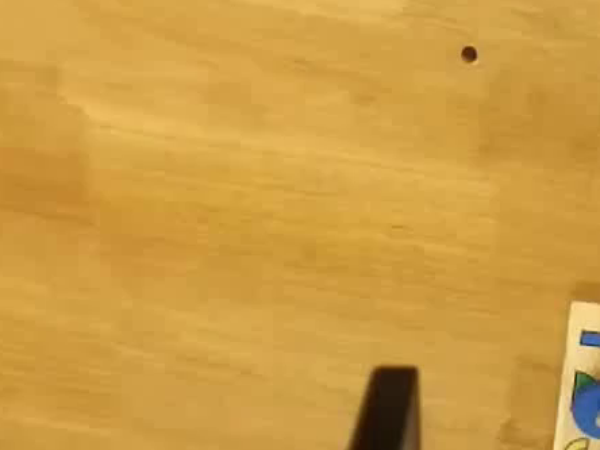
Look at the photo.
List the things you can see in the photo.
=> There is a wooden surface with a small dark round spot, a dark gripper finger, and part of a pale item with blue, green and yellow markings.
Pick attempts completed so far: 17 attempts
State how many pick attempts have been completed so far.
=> 17 pick attempts have been completed so far.
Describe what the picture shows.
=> A light-brown wooden surface is mostly bare, with a small dark round spot near the top right, a dark gripper finger at the bottom edge, and a pale item with colourful markings cut off at the lower right.
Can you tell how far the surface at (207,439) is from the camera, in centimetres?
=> The surface at (207,439) appears at a camera distance of 69.3 cm.
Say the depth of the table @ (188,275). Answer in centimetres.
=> Measured from the camera, the table @ (188,275) is 66.0 cm away.
